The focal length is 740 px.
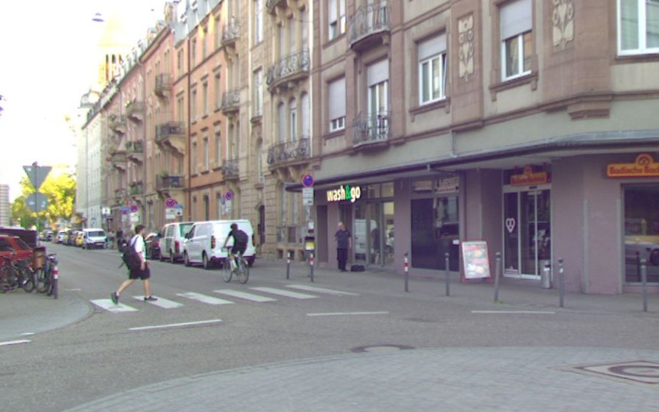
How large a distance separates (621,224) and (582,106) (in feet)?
8.67

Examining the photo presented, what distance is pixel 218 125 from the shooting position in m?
43.6

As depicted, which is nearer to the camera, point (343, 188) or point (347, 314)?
point (347, 314)

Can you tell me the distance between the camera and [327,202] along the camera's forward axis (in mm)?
28877

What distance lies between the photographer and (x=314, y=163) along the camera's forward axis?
29955 mm

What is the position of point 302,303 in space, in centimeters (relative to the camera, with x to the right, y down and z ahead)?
(-56, 207, 1644)

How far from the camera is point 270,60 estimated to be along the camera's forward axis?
35.3 m

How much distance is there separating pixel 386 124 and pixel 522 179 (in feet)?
25.0

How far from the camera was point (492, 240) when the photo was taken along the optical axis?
63.7 feet

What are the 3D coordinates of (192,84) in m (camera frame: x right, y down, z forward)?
(-8.88, -7.72, 50.07)

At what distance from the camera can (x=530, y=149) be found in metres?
15.7

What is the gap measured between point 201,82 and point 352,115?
2318 centimetres

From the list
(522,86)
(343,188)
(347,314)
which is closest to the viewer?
(347,314)

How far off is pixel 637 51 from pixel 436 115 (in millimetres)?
7048

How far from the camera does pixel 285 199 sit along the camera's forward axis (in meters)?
34.4

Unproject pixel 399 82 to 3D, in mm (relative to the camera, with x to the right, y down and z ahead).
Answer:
(2243, -3834, 23673)

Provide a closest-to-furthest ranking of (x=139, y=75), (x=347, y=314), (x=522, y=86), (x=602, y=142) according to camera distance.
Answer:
(x=347, y=314) → (x=602, y=142) → (x=522, y=86) → (x=139, y=75)

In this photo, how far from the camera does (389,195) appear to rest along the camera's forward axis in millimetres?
27358

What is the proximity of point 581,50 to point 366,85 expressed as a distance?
11273 millimetres

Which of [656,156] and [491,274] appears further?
[491,274]

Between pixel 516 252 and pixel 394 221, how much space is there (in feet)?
30.3

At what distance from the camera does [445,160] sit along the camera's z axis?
21.2 meters

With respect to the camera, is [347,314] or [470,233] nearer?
[347,314]
